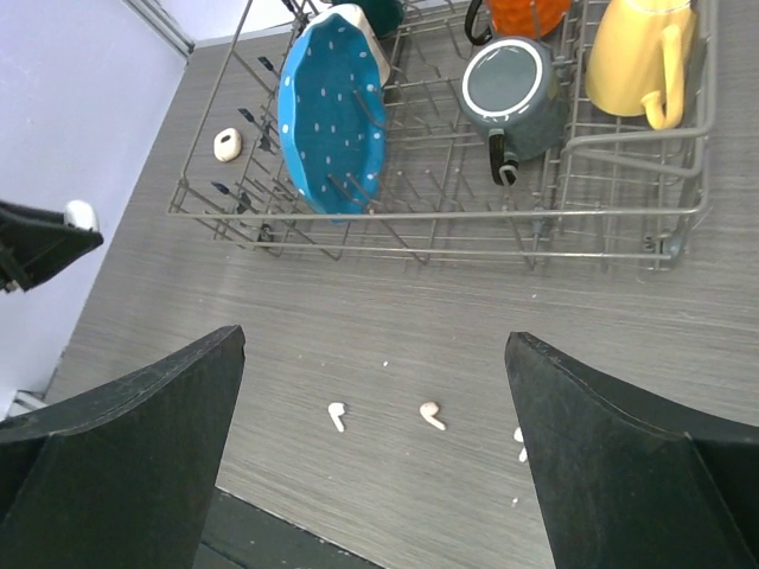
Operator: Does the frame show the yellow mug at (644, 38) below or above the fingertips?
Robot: The yellow mug at (644, 38) appears above the fingertips in the frame.
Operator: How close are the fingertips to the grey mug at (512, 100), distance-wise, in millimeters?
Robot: I'd put it at 328 millimeters.
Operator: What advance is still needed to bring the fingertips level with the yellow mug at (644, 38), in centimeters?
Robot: 30.0 centimeters in the pointing direction.
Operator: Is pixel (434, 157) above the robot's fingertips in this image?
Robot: Yes.
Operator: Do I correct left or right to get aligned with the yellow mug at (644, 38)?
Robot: It's right for the yellow mug at (644, 38).
